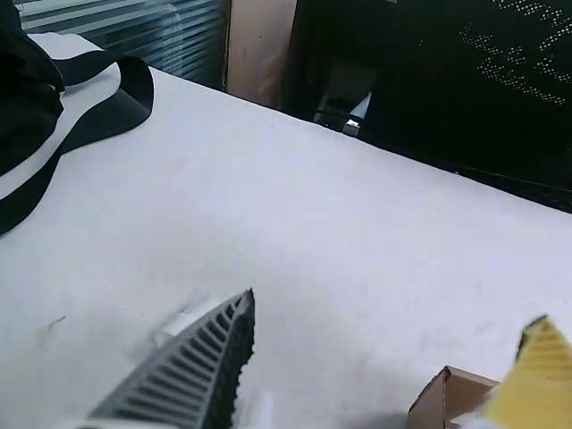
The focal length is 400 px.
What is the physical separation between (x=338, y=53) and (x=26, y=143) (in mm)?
1283

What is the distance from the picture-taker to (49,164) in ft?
1.039

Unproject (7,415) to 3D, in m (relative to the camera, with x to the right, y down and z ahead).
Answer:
(-0.135, 0.096, 0.192)

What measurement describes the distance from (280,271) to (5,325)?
0.553ft

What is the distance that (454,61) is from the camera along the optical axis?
1.821 ft

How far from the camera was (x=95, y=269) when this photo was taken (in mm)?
264

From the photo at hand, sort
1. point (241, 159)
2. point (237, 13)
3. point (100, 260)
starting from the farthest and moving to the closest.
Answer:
1. point (237, 13)
2. point (241, 159)
3. point (100, 260)

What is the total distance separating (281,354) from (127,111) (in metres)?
0.274

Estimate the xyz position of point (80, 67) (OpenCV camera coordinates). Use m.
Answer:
(-0.209, -0.150, 0.410)

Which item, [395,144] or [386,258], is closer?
[386,258]

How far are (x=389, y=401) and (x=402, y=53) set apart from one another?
19.87 inches

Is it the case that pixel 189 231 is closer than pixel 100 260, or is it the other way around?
pixel 100 260

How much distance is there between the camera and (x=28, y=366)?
21.1 centimetres

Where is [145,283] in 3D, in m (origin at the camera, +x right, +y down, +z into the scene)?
(-0.092, 0.045, 0.264)

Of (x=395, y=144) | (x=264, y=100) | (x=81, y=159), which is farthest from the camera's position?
(x=264, y=100)

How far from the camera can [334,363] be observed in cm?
24.9

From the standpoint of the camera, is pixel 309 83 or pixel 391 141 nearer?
pixel 391 141

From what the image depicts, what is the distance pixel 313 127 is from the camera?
46.7 centimetres

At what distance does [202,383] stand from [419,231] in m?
0.310

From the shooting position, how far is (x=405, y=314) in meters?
0.289

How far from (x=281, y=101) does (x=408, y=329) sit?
1.224 m

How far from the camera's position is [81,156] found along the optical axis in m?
0.346

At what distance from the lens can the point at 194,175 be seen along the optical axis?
35.8 centimetres
